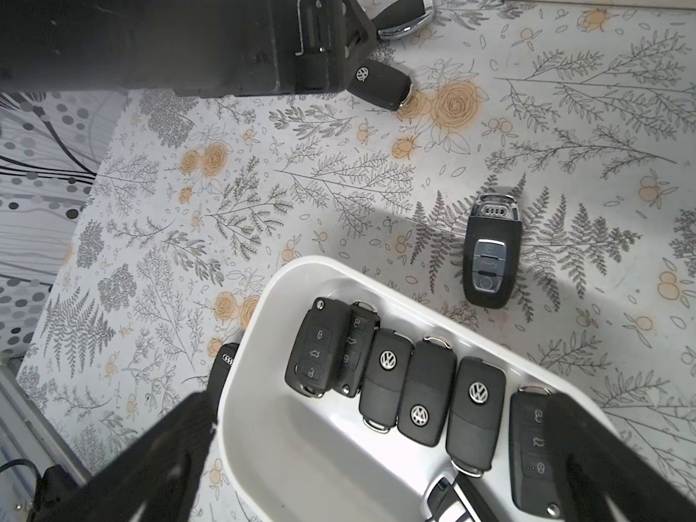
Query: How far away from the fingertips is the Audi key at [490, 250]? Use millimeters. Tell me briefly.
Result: The distance from the fingertips to the Audi key at [490, 250] is 176 mm.
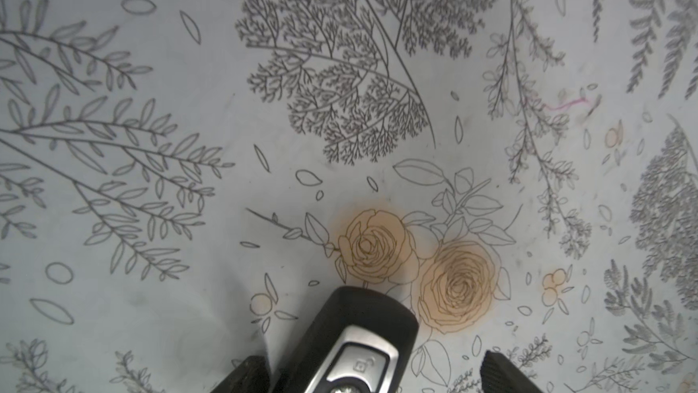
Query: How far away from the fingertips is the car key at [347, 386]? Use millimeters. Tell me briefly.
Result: The distance from the fingertips to the car key at [347, 386] is 14 mm.
